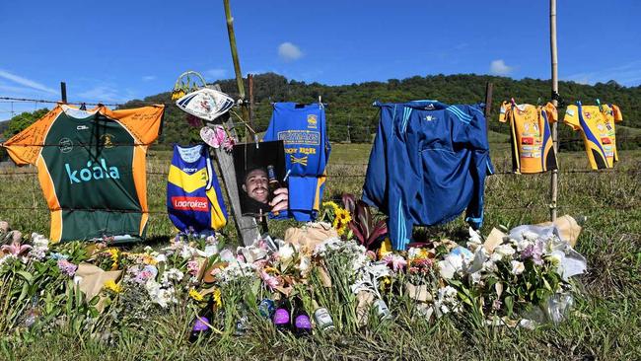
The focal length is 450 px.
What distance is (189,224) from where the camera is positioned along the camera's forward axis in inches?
170

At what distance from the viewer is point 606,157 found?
4.59m

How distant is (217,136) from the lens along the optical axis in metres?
3.96

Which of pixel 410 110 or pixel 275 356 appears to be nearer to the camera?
pixel 275 356

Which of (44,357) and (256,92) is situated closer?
(44,357)

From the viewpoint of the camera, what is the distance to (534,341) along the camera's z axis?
283 centimetres

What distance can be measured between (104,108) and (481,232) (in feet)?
13.8

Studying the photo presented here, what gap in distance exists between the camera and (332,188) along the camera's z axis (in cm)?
914

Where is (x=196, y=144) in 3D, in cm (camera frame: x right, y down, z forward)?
(-115, -33, 418)

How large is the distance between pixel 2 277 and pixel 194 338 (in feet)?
5.14

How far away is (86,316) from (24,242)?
1.54 metres

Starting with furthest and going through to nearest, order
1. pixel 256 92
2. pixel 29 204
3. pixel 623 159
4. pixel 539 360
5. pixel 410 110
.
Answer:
1. pixel 623 159
2. pixel 29 204
3. pixel 256 92
4. pixel 410 110
5. pixel 539 360

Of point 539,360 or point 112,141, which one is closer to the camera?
point 539,360

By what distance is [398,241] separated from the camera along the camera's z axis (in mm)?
3955

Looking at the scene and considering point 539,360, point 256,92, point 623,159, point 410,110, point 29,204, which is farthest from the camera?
point 623,159

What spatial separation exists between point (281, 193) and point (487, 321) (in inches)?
80.4

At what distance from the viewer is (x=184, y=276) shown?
3.33 m

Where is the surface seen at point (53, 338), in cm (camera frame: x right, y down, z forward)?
(-177, 105, 298)

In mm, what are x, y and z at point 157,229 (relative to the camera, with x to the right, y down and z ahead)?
(-2171, 649, 5980)

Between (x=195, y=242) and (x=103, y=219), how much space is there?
1.17 metres

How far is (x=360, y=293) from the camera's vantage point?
3.21 m

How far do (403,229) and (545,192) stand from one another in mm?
5440

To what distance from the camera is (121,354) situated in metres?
2.81
